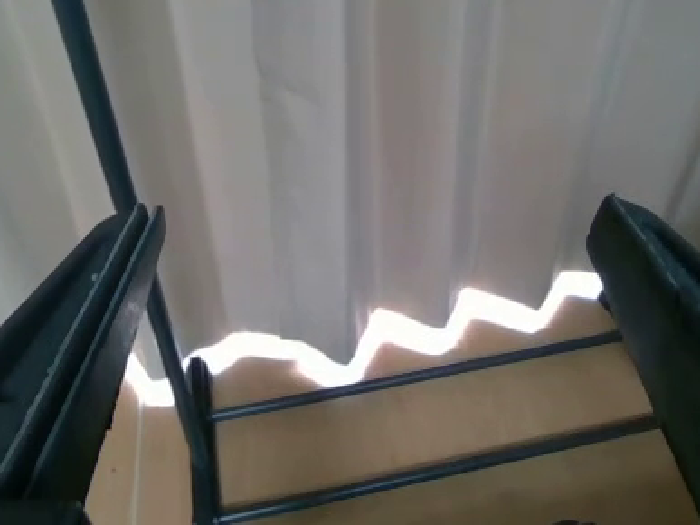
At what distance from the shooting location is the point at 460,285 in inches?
39.75

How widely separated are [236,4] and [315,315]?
1.549ft

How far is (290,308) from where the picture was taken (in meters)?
0.96

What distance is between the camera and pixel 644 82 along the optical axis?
822 millimetres

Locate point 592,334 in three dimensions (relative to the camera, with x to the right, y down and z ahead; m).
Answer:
(0.419, 0.122, 1.044)

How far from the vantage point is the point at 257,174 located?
0.81 meters

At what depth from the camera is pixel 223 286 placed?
94.6 cm

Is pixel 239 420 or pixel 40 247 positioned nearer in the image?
pixel 40 247

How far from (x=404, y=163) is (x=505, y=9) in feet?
0.76

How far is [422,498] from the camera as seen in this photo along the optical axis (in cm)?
84.1

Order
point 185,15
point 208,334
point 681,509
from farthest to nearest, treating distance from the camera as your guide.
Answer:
point 208,334 → point 681,509 → point 185,15

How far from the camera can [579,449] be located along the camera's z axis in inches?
35.06

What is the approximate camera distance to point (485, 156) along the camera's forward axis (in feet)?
2.79

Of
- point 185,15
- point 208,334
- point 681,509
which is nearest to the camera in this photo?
point 185,15

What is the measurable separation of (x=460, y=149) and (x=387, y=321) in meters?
0.35

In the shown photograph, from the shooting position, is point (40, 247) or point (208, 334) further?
point (208, 334)

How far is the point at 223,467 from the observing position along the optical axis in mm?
878

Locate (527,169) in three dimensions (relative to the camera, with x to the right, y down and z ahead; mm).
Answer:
(259, -138, 875)

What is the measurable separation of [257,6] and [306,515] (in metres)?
0.66

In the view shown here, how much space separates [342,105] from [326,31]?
8.4cm

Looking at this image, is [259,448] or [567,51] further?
[259,448]

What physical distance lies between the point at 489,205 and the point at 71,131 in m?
0.59

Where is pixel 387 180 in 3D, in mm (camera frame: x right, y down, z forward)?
(53, -119, 846)
